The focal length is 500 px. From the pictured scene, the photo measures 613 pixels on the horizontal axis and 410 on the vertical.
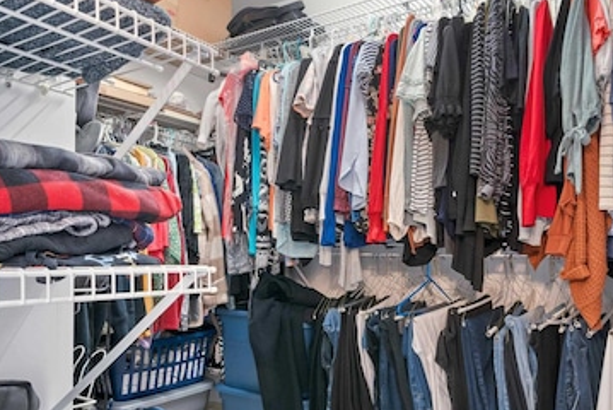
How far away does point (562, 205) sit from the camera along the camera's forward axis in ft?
4.56

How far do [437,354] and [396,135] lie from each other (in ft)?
2.56

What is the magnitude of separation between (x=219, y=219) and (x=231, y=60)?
92 cm

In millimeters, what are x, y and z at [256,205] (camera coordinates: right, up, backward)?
(-201, -12, -2182)

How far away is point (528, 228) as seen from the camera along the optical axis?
1.47 meters

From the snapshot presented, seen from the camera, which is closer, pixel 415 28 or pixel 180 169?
pixel 415 28

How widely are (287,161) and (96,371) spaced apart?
3.87 feet

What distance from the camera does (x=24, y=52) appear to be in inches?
36.7

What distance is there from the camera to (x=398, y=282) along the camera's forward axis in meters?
2.26

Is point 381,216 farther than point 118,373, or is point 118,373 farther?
point 118,373

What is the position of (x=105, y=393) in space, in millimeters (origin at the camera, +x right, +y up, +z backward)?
(-860, -823, -2186)

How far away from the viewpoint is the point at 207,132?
8.22 ft

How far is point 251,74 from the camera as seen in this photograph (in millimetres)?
2279

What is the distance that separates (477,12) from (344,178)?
0.70m

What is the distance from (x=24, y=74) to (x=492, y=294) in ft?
5.64

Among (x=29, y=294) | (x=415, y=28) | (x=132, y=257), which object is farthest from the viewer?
(x=415, y=28)

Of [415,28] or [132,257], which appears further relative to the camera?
[415,28]

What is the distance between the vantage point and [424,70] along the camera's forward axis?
1.68m

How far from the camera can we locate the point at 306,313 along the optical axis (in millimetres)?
2160

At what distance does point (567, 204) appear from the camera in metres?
1.38

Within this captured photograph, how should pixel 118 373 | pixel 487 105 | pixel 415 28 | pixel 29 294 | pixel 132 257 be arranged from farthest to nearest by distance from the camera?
pixel 118 373 > pixel 415 28 > pixel 487 105 > pixel 29 294 > pixel 132 257

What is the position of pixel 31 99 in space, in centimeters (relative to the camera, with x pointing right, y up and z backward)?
(-53, 20, -108)

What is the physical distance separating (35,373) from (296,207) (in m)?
1.15
